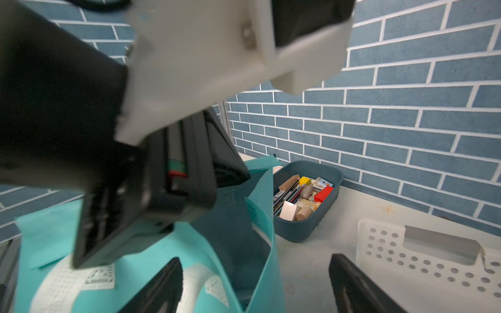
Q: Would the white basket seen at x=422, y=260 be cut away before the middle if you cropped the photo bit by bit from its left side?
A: No
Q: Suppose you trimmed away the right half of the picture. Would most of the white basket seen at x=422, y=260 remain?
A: No
